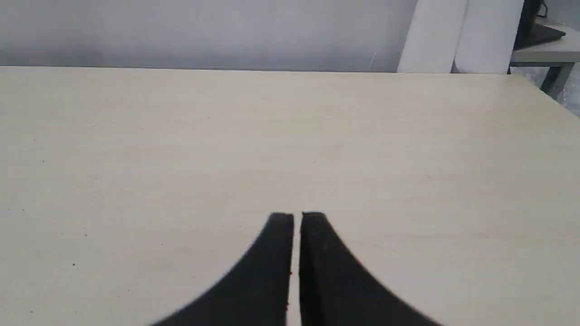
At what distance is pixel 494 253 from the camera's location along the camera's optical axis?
0.361 meters

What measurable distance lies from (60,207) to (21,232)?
38 mm

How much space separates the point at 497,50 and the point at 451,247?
1.609 ft

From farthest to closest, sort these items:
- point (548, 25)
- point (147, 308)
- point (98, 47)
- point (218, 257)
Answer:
point (548, 25), point (98, 47), point (218, 257), point (147, 308)

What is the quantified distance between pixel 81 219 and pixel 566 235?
449 millimetres

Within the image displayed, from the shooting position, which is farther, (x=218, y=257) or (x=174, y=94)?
(x=174, y=94)

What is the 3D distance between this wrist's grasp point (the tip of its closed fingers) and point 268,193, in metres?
0.291

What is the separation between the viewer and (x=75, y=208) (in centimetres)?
37.3

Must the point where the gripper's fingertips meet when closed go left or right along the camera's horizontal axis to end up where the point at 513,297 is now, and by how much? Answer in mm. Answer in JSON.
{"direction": "right", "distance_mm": 174}

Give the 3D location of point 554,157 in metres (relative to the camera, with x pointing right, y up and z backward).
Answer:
(0.329, -0.005, -0.508)

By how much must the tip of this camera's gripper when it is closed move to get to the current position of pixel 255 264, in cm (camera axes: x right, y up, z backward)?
(-1.0, 0.3, 3.6)

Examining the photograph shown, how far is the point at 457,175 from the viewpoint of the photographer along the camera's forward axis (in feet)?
1.510

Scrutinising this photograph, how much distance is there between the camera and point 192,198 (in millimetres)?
396

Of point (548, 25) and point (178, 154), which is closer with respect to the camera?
point (178, 154)

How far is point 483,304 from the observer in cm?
31.4

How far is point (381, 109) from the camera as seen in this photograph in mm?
591

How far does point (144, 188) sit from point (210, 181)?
0.064 meters

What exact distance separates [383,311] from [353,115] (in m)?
0.513

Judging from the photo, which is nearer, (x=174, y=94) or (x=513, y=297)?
(x=513, y=297)

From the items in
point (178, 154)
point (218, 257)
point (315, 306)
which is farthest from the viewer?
point (178, 154)

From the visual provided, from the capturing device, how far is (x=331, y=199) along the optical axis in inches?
16.06

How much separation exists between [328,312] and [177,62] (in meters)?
0.676

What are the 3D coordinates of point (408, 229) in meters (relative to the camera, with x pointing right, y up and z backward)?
(0.111, -0.071, -0.380)

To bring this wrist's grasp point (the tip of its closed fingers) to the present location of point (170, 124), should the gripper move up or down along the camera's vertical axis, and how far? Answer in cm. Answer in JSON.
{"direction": "up", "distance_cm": 6.3}

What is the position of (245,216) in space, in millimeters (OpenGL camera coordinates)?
(-42, -60, -379)

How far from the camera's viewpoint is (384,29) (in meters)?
0.694

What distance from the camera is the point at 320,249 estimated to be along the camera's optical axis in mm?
92
